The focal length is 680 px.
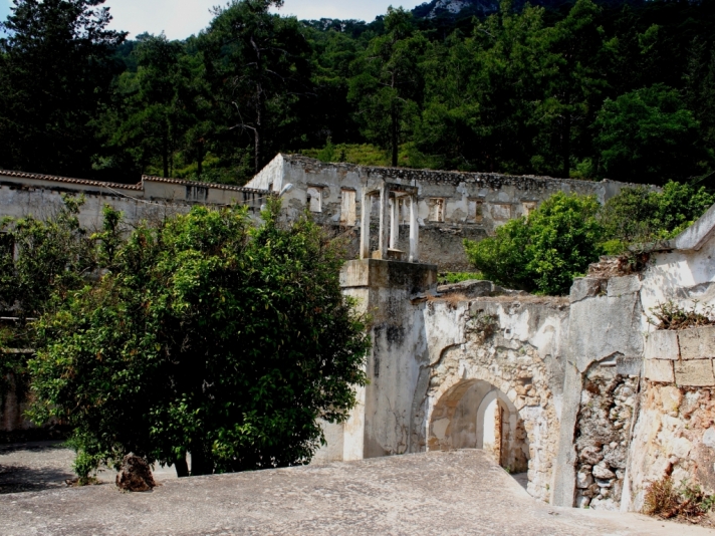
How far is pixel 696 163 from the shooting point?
36.5 m

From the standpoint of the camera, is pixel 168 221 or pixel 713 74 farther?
pixel 713 74

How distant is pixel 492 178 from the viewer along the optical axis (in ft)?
105

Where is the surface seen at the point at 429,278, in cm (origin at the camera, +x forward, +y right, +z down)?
(1220, 128, 19)

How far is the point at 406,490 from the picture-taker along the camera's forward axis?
4961 mm

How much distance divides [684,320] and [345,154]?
3590cm

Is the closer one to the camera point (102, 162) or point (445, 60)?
point (102, 162)

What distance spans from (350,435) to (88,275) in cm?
1234

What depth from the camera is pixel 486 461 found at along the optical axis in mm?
5742

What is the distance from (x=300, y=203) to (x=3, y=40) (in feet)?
54.5

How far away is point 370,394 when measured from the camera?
37.6 feet

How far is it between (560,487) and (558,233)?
15463 mm

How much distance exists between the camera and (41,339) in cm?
1093

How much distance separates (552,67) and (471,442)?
3130 centimetres

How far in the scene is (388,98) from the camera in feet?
136

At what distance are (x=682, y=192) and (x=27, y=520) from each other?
2819 centimetres

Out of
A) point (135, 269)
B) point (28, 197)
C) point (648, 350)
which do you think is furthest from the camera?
point (28, 197)

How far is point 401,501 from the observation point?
186 inches

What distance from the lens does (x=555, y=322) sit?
30.4 ft

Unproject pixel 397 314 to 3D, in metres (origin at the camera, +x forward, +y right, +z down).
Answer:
(11.79, 0.68, 0.80)

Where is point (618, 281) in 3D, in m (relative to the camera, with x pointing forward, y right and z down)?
(7.66, 2.91, 0.15)

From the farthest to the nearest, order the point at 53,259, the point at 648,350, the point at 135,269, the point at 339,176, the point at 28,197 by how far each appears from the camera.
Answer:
1. the point at 339,176
2. the point at 28,197
3. the point at 53,259
4. the point at 135,269
5. the point at 648,350

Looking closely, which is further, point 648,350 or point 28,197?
point 28,197
